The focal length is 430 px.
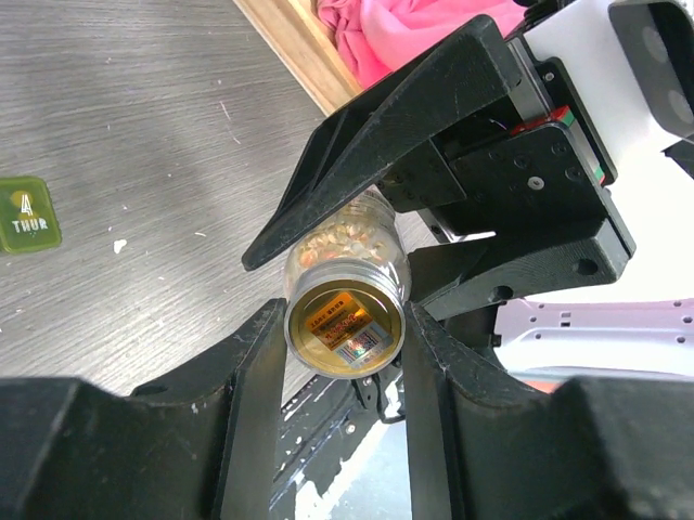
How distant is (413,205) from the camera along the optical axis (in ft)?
0.679

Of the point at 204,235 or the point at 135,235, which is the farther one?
the point at 204,235

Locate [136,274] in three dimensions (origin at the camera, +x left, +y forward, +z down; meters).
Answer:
(0.148, 0.297, 0.009)

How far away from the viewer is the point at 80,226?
0.889 feet

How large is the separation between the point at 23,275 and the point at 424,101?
0.811ft

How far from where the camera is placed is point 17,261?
0.243m

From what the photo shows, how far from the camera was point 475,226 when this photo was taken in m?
0.191

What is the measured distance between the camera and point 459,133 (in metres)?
0.167

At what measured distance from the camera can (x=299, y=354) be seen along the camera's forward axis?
97mm

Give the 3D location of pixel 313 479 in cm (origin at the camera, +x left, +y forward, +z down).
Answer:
(3.3, 41.4, 21.4)

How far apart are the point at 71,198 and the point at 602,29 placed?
0.291m

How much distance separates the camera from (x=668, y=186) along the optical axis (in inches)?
23.18

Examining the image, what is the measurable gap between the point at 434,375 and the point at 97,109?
30.1cm

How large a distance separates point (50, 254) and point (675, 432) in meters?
0.305

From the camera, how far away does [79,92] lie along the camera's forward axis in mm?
277

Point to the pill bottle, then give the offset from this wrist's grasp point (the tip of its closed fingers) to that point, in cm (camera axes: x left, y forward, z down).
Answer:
(347, 256), offset (-0.2, -0.3, -1.9)

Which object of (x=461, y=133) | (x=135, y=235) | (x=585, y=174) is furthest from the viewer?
(x=135, y=235)
